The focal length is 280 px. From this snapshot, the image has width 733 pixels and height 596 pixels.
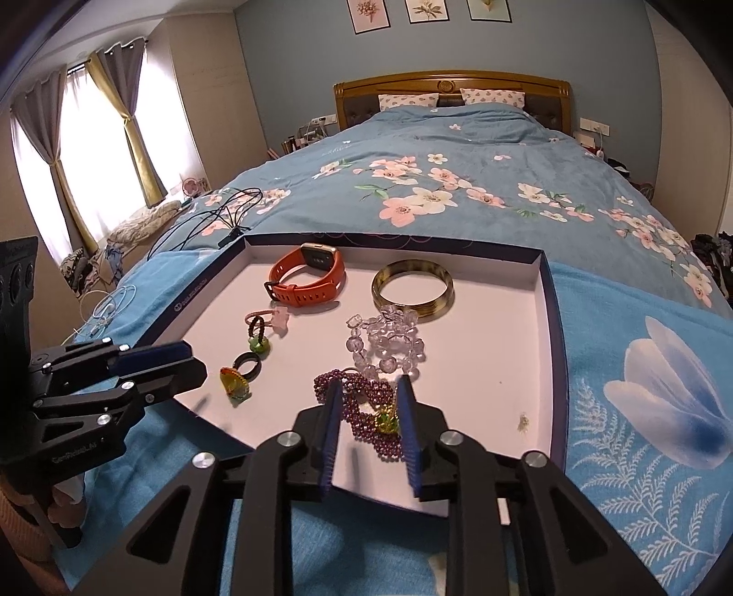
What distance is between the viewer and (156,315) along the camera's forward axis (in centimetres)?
26.2

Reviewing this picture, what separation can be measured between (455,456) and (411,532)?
2.62 inches

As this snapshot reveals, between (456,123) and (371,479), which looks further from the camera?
(456,123)

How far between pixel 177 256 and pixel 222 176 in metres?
2.29

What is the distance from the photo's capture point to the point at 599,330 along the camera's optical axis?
151 mm

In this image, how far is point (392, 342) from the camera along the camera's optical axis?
0.17m

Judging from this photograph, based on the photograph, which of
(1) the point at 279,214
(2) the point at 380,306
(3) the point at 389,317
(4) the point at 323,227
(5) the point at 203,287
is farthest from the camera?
(1) the point at 279,214

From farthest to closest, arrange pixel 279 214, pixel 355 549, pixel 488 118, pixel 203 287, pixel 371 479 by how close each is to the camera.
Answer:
pixel 488 118
pixel 279 214
pixel 203 287
pixel 371 479
pixel 355 549

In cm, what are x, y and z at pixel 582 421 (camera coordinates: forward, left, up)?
(11.6, -12.0, -5.8)

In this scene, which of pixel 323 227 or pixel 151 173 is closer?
pixel 323 227

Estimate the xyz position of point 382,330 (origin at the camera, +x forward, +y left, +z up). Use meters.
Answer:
(0.180, -0.009, -0.008)

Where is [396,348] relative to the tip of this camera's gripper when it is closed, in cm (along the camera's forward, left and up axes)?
(4.3, -1.6, 1.8)

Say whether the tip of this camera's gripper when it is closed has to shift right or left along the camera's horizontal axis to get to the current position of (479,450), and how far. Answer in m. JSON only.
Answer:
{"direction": "right", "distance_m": 0.030}

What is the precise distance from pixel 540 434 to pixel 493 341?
69 millimetres

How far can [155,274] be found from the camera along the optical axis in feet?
1.14

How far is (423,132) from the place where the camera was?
103.2cm

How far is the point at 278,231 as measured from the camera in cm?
48.6

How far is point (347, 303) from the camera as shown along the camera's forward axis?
216 mm

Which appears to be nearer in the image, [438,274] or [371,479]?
[371,479]

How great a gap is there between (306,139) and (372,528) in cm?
264.9

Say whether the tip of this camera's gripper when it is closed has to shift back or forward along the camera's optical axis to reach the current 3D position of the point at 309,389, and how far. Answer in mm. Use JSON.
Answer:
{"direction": "forward", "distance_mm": 37}

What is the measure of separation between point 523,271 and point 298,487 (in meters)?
0.21

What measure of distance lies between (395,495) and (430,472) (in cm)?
6.3

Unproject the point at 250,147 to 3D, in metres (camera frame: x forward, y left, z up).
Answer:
(2.226, 1.151, 1.671)

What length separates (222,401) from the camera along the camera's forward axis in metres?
0.17

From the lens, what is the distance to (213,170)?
76.74 inches

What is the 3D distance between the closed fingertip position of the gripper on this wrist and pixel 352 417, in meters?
0.03
